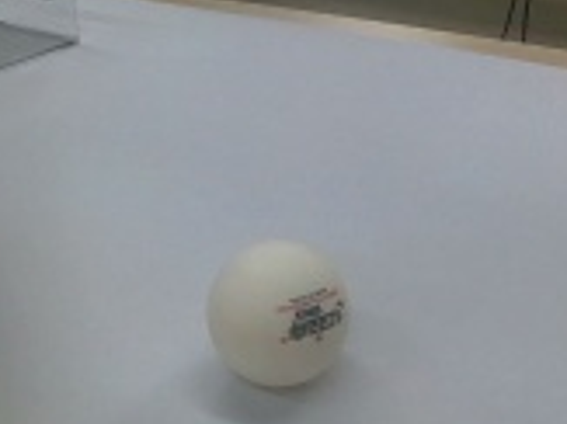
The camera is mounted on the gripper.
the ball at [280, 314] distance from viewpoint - 7.9 inches
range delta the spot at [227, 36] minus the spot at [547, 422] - 12.0 inches
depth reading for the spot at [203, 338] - 9.5 inches
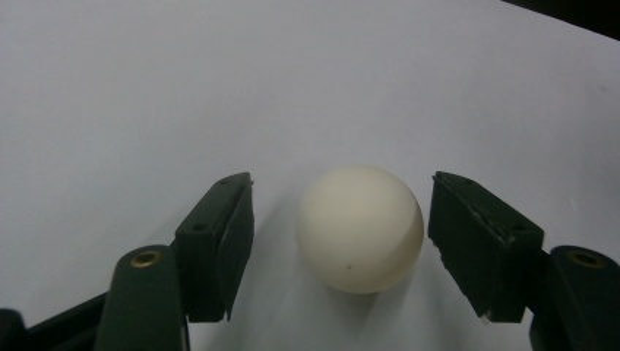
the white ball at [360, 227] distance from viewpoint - 3.4 inches
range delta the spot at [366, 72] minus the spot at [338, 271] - 4.0 inches
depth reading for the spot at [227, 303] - 2.8 inches
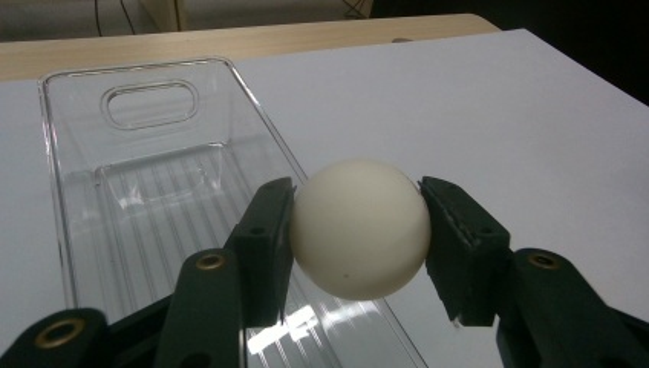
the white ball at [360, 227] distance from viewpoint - 2.7 inches
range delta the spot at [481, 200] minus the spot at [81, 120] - 3.5 inches
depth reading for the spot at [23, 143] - 9.0 inches
